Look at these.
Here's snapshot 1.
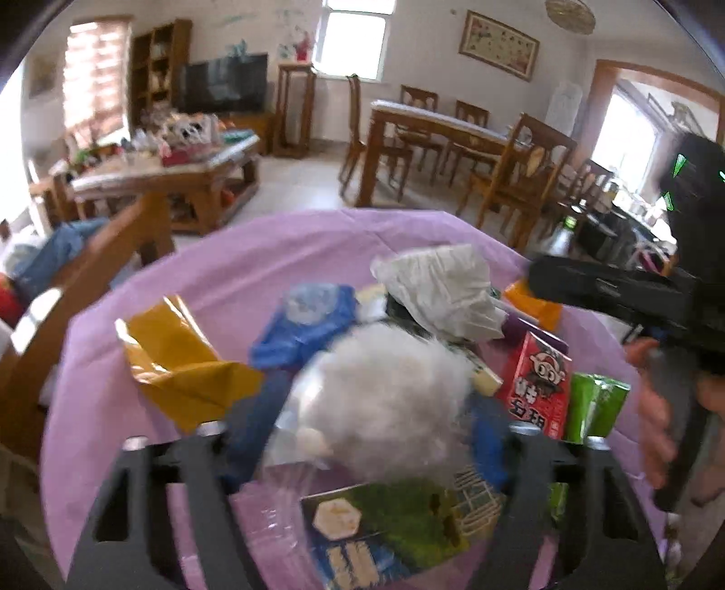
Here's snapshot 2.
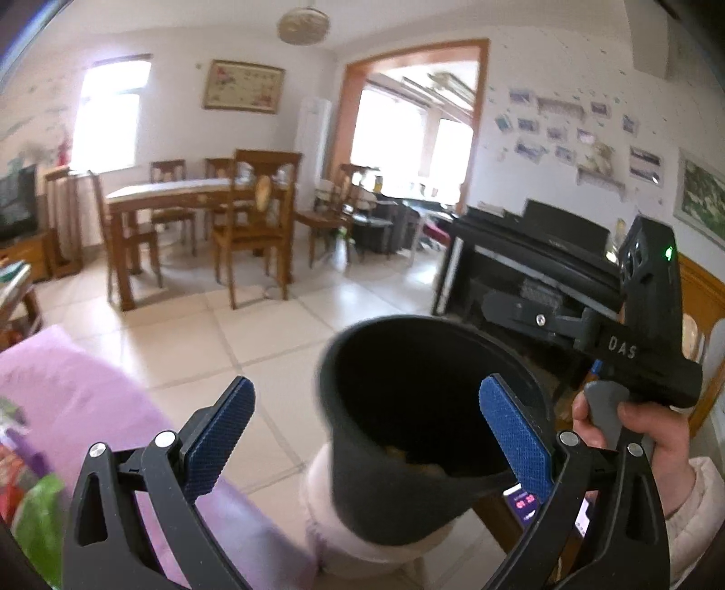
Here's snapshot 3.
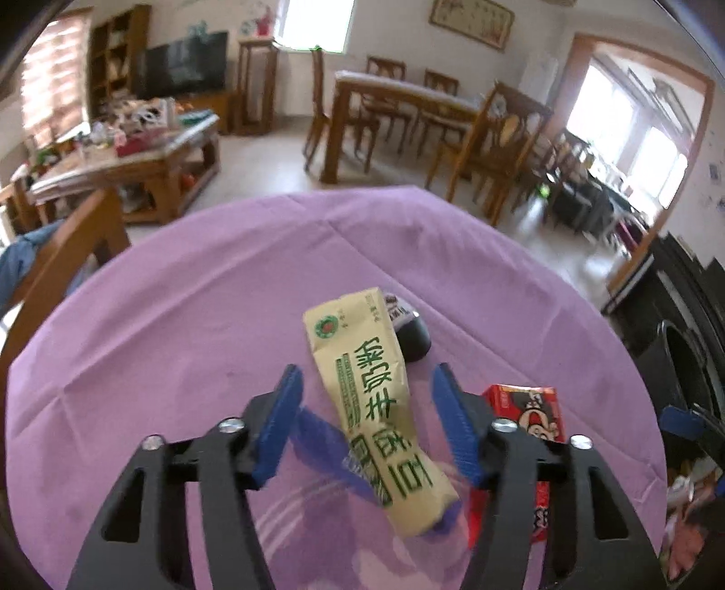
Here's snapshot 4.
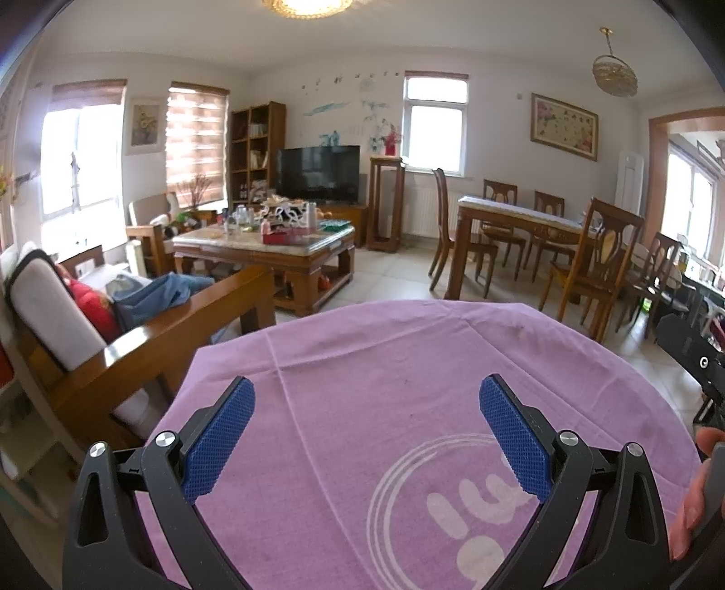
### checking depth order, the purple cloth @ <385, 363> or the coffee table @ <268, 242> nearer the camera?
the purple cloth

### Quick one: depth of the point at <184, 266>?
roughly 199.6 cm

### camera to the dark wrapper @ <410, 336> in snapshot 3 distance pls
roughly 16.2 cm

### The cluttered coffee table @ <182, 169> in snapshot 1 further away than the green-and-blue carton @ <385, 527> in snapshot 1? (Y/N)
Y

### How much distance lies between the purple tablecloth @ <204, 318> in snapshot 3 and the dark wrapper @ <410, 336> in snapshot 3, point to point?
roughly 12.8 cm

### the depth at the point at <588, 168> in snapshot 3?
roughly 197.7 cm

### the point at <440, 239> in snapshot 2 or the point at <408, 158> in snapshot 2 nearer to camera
the point at <440, 239> in snapshot 2

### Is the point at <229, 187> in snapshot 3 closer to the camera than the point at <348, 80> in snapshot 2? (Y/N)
Y

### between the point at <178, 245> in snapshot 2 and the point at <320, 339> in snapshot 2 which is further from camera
the point at <178, 245> in snapshot 2

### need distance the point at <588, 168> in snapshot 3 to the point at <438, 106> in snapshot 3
roughly 200.1 cm

